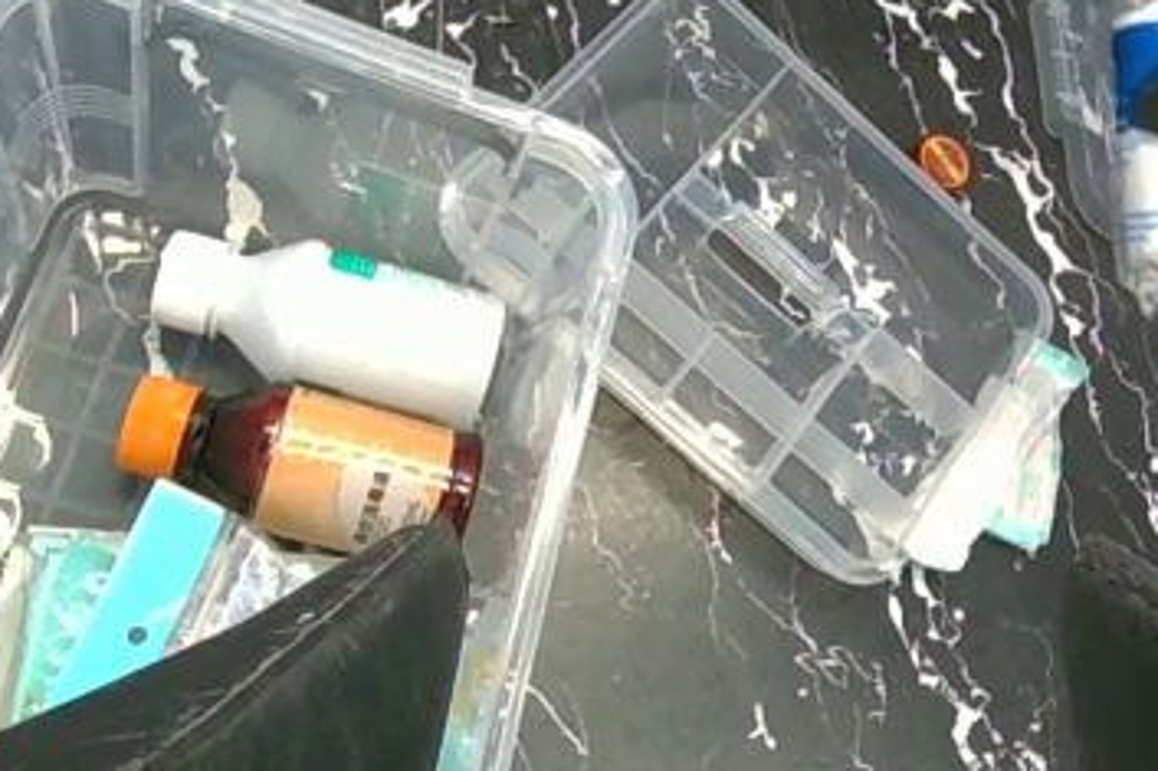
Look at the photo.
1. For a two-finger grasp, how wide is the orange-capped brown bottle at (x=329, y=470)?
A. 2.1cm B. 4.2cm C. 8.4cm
B
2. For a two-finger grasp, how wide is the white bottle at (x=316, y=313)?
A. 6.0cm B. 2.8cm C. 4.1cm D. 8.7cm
C
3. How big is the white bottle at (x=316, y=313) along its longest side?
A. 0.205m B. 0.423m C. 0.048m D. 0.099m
D
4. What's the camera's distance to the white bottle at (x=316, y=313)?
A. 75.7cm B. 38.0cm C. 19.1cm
B
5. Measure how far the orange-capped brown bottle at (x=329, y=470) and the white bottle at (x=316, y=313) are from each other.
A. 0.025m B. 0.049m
B
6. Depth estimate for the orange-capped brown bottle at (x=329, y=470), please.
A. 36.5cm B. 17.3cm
A
